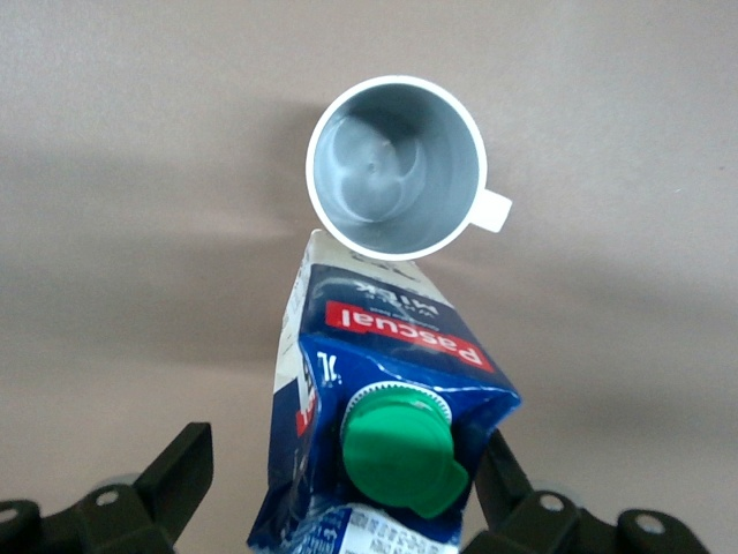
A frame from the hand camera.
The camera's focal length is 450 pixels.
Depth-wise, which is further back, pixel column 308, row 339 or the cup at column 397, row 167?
the cup at column 397, row 167
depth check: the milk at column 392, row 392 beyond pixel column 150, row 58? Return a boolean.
false
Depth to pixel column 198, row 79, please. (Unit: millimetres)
~267 mm
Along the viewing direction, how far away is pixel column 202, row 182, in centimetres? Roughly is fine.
~28 cm
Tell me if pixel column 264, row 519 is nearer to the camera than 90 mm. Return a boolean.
false
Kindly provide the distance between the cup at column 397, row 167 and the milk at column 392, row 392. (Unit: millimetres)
~205 mm
